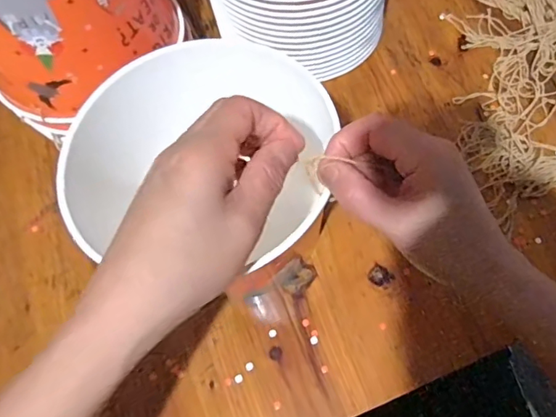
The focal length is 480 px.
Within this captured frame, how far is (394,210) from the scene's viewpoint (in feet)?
0.831

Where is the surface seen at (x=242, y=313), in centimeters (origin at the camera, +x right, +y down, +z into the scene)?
(-2.2, 7.9, 40.1)

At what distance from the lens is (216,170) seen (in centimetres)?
22.9

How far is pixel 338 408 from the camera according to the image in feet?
1.211

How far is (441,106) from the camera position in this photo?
0.440 metres

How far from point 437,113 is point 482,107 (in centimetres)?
4.5

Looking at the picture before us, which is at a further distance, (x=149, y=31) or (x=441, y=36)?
(x=441, y=36)

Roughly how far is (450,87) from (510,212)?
0.138 meters

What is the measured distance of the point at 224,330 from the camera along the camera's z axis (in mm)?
400

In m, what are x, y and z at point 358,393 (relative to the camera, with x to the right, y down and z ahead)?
(0.064, 0.135, 0.370)

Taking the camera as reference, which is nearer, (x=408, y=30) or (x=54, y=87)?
(x=54, y=87)

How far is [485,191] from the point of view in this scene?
1.320 feet

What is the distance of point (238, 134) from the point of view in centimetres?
24.4

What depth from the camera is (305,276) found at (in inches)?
15.93

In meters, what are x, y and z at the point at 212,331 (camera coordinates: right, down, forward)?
(-0.044, 0.092, 0.401)

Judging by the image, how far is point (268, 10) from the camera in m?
0.382

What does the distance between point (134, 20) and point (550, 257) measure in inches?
15.21

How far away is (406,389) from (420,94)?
263mm

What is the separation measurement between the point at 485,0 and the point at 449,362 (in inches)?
14.76
